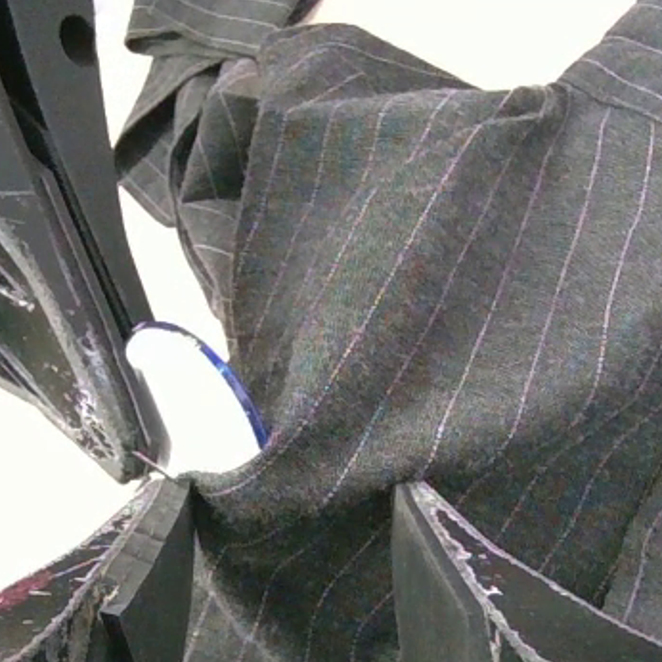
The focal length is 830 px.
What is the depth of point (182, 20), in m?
0.374
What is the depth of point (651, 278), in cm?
16.8
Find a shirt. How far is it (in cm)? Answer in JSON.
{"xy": [645, 203], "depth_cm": 18.1}
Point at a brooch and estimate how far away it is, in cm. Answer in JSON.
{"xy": [192, 377], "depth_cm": 14.2}
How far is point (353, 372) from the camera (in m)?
0.149
